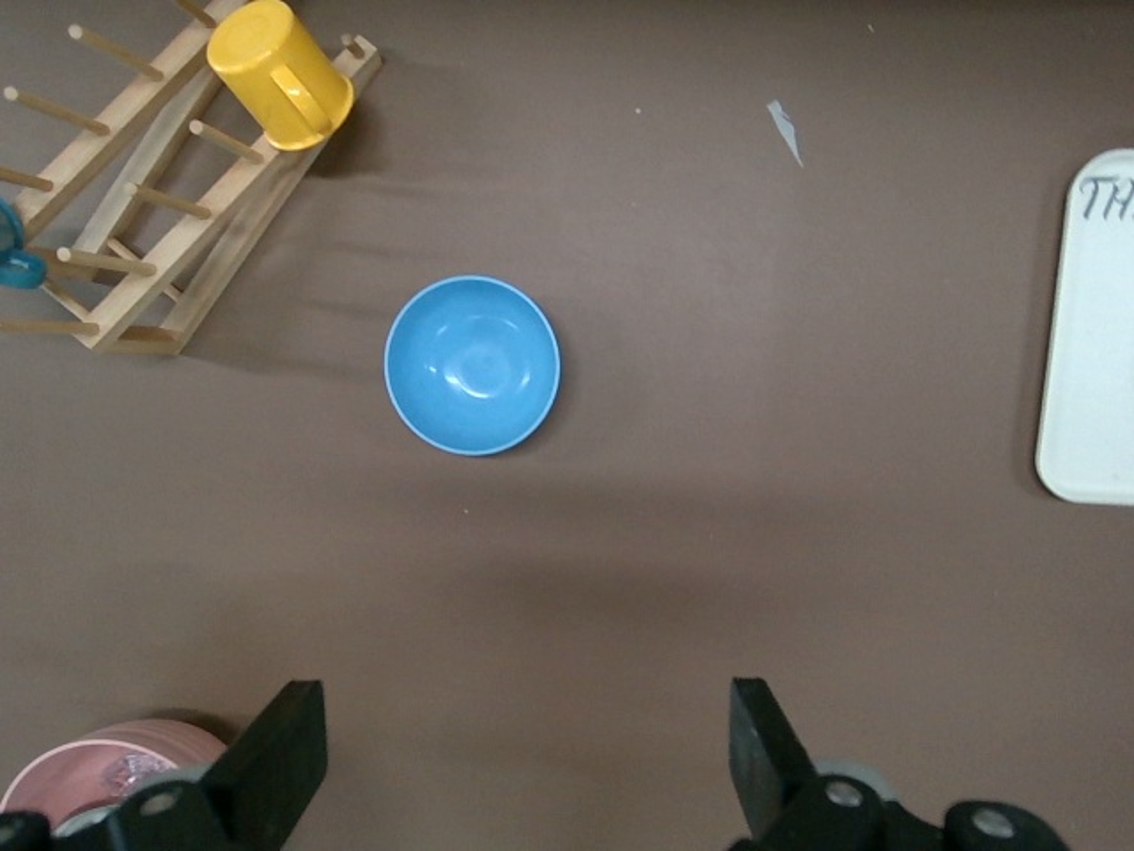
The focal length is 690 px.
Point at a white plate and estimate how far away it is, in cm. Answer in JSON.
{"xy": [1085, 456], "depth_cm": 53.8}
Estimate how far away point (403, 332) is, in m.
0.525
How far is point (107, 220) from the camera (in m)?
0.559
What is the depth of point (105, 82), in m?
0.578
